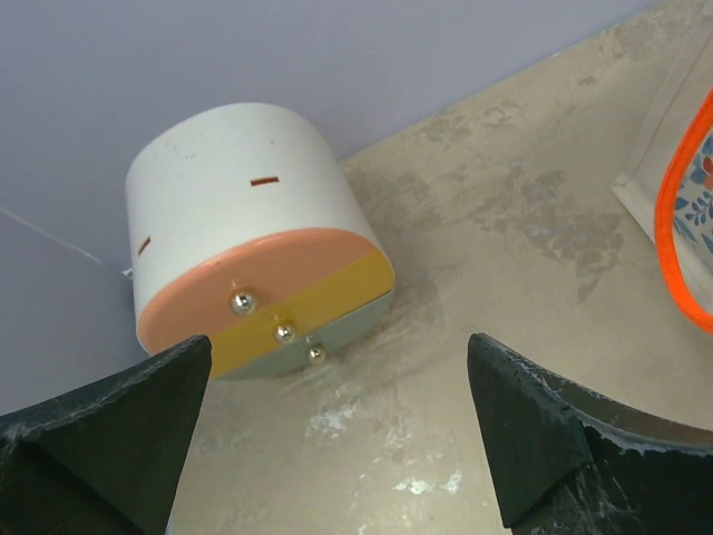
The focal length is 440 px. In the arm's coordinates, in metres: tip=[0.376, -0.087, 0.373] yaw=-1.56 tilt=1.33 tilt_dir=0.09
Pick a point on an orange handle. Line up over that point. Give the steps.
Orange handle: at (676, 177)
Where the gripper would land: (452, 446)
Offset right in the image ~ 0.203 m
Offset up in the image ~ 0.164 m
Image right, in the arm's axes = (cos(yaw), sin(yaw)) = (cos(-1.56), sin(-1.56)) = (0.011, -1.000)
Image up, in the arm's axes = (-sin(yaw), cos(yaw)) = (1.000, 0.011)
Move = offset right * image right + offset up * image up = 0.203 * (0.011, -1.000) + 0.164 * (1.000, 0.011) = (0.166, -0.201) m
New position = tip + move = (0.376, -0.087) + (0.166, -0.201) = (0.542, -0.288) m
Length of the move = sqrt(0.166**2 + (-0.201)**2) = 0.261 m
Lined up to begin with (within 0.02 m)? 0.261 >= 0.02, so no
